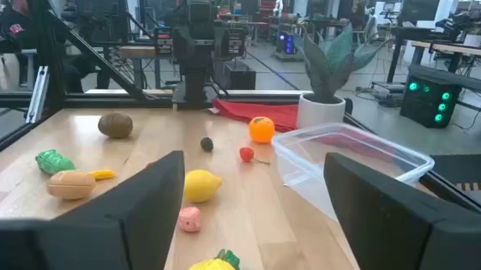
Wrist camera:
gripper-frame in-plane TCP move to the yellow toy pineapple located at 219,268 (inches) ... 0.7 to the left, 5.7 down
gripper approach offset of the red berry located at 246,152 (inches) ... 13.5
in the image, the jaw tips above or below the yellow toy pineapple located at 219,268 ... above
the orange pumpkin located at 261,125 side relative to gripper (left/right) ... right
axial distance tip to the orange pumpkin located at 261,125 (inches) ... 16.5
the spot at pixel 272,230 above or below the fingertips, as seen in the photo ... below
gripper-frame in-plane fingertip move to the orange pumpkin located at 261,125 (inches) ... 2.1 to the right, 5.6 down
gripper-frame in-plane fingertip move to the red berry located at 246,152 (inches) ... 0.8 to the right, 6.4 down
